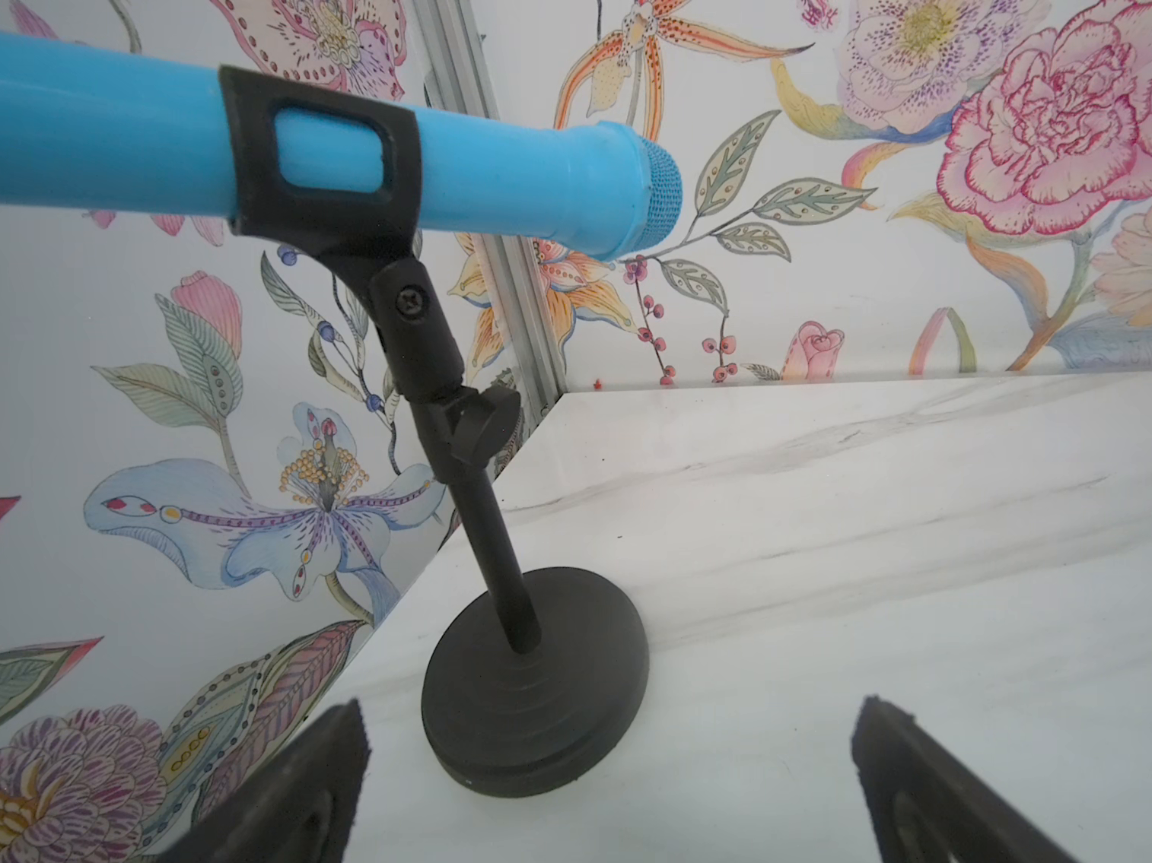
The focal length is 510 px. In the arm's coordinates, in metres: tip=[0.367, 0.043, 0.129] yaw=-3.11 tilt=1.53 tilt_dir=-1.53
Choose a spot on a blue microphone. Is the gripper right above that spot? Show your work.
Blue microphone: pixel (33, 122)
Spot straight below the gripper: below the image
Gap right in the image ≈ -0.098 m
Gap up in the image ≈ 0.064 m
Image right, in the arm's axes = (cos(yaw), sin(yaw)) = (cos(-3.11), sin(-3.11)) = (-1.000, -0.032)
Image up, in the arm's axes = (-sin(yaw), cos(yaw)) = (0.032, -1.000)
Move = gap right · image right + gap up · image up = -0.098 · (-1.000, -0.032) + 0.064 · (0.032, -1.000) = (0.100, -0.061) m
New position = tip + move = (0.367, 0.043) + (0.100, -0.061) = (0.467, -0.018) m
Distance to move = √(0.100² + (-0.061)²) = 0.117 m
Lined up (within 0.02 m)? 0.117 ≥ 0.02, so no
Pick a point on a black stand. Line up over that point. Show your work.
Black stand: pixel (539, 660)
Spot straight below the gripper: below the image
Gap right in the image ≈ -0.053 m
Gap up in the image ≈ 0.109 m
Image right, in the arm's axes = (cos(yaw), sin(yaw)) = (cos(-3.11), sin(-3.11)) = (-1.000, -0.032)
Image up, in the arm's axes = (-sin(yaw), cos(yaw)) = (0.032, -1.000)
Move = gap right · image right + gap up · image up = -0.053 · (-1.000, -0.032) + 0.109 · (0.032, -1.000) = (0.056, -0.107) m
New position = tip + move = (0.367, 0.043) + (0.056, -0.107) = (0.423, -0.064) m
Distance to move = √(0.056² + (-0.107)²) = 0.121 m
Lined up to begin with (within 0.02 m)? 0.121 ≥ 0.02, so no
